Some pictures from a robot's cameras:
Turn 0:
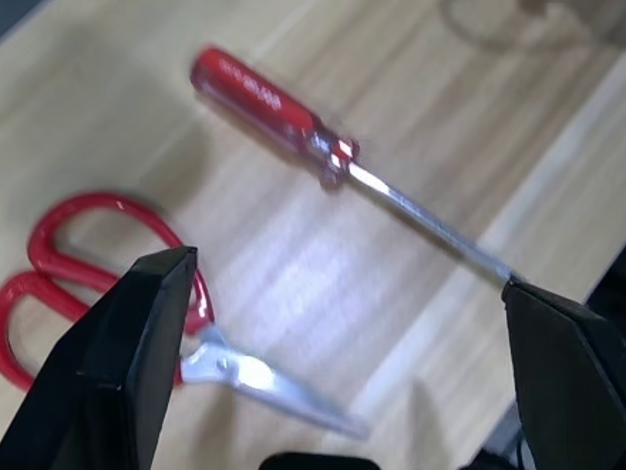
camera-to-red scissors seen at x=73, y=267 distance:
24cm
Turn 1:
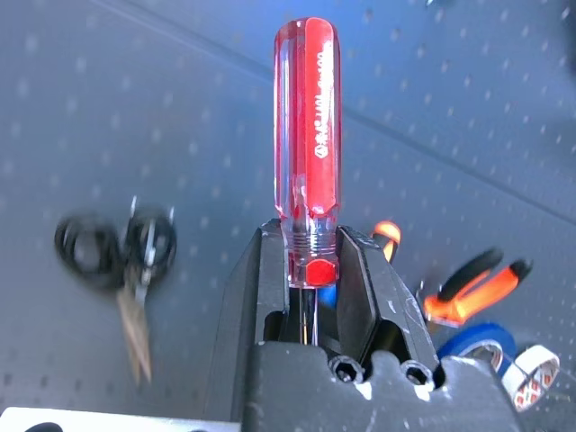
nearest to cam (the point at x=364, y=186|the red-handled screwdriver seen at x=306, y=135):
the red-handled screwdriver seen at x=306, y=135
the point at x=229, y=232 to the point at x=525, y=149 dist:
26cm
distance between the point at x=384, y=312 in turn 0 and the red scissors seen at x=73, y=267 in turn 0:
14cm
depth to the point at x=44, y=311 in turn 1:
25cm
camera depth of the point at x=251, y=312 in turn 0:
25cm
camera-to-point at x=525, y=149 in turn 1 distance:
30cm
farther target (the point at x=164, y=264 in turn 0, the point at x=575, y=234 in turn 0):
the point at x=575, y=234 in turn 0
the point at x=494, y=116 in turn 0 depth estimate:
27cm
